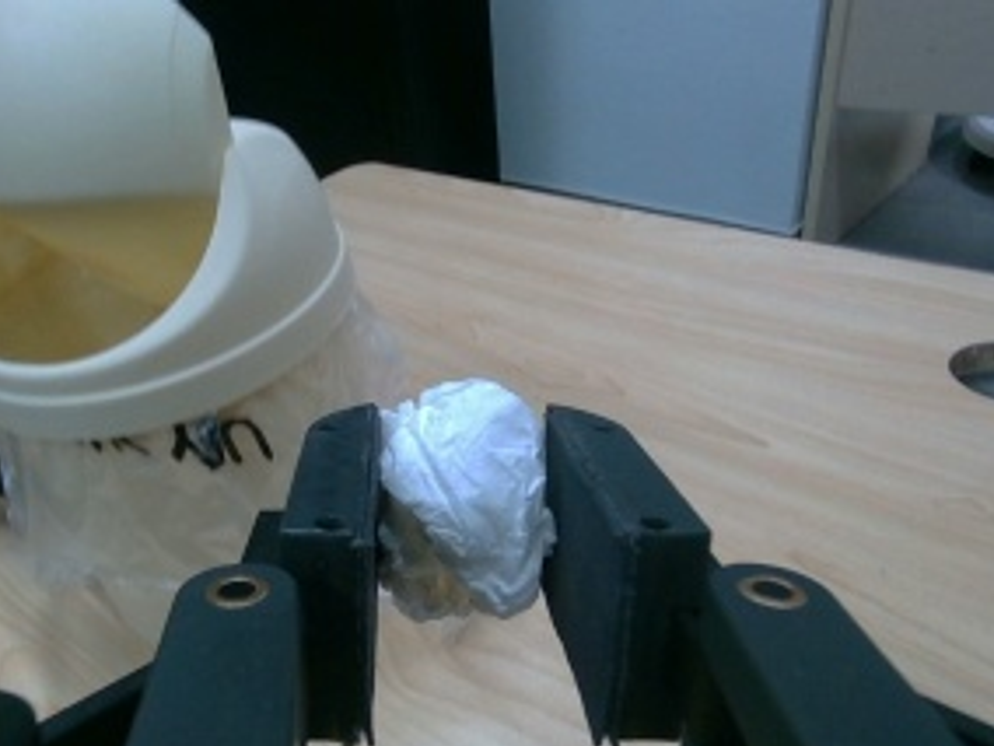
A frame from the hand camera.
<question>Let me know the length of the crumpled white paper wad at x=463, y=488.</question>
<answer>0.032 m</answer>
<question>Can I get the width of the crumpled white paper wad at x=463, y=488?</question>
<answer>0.019 m</answer>
